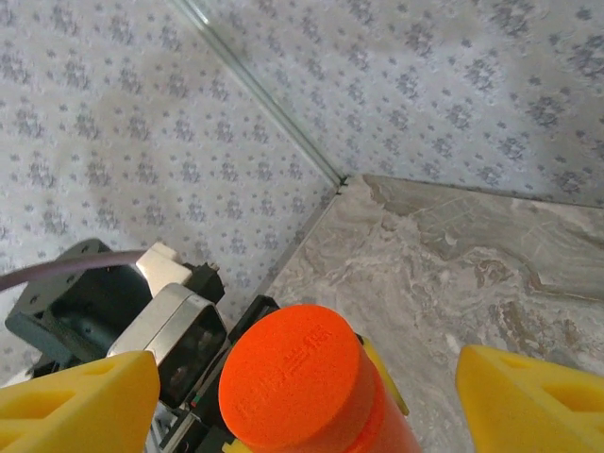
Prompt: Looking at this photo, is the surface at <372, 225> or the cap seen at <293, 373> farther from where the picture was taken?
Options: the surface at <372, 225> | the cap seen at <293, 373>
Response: the surface at <372, 225>

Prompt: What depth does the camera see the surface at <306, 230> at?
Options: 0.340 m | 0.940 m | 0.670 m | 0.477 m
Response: 0.940 m

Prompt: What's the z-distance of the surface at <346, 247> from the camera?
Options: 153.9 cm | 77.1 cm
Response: 77.1 cm

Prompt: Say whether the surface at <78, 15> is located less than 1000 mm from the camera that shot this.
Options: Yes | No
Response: Yes

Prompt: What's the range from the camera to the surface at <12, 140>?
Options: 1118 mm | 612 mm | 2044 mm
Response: 612 mm

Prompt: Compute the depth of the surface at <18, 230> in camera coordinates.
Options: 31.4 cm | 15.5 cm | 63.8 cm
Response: 63.8 cm

